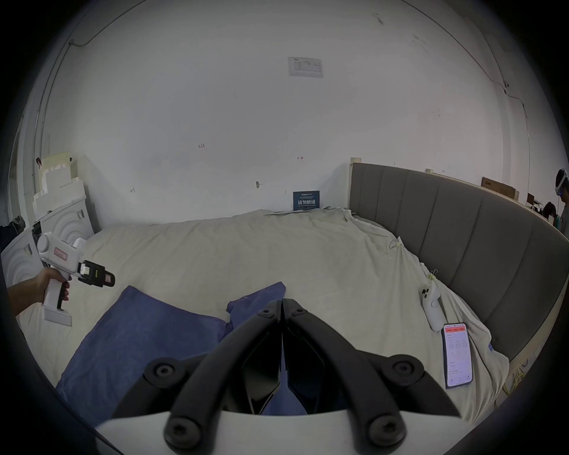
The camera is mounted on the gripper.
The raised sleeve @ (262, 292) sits 387 millimeters from the camera.
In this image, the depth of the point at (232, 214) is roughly 1068 millimeters.
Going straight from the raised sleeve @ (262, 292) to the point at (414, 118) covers 1593 millimeters.
